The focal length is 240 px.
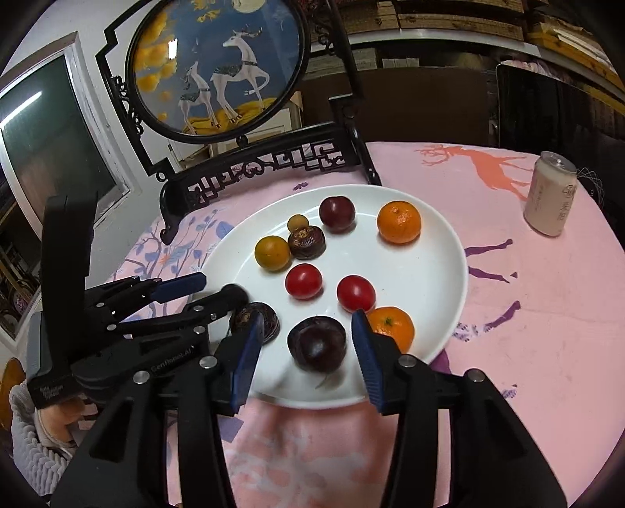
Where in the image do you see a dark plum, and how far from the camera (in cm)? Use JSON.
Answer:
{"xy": [317, 344], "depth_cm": 15.6}

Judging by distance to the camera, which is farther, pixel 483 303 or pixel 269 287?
pixel 269 287

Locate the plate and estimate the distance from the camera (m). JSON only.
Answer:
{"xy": [429, 273], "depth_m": 0.196}

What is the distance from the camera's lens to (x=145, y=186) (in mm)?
1051

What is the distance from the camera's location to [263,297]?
0.769ft

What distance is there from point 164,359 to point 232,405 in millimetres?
60

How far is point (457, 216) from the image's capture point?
0.25 m

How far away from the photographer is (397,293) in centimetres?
19.7

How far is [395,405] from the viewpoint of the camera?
61 millimetres

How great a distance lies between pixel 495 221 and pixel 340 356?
0.792 feet

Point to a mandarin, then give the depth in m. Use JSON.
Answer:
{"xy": [392, 326], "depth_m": 0.144}

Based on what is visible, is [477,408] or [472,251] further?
[472,251]

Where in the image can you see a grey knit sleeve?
[31, 437]

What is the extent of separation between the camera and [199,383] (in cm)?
6.3

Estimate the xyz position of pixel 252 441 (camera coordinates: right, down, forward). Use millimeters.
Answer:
(-43, 140, 138)

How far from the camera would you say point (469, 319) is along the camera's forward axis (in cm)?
16.1

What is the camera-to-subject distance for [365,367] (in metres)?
0.09

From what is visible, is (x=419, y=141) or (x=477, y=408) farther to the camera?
(x=419, y=141)

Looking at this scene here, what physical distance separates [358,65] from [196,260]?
1017 mm

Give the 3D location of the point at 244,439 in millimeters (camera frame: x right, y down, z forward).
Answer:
(-49, 141, 139)

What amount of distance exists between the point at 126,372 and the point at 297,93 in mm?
1161
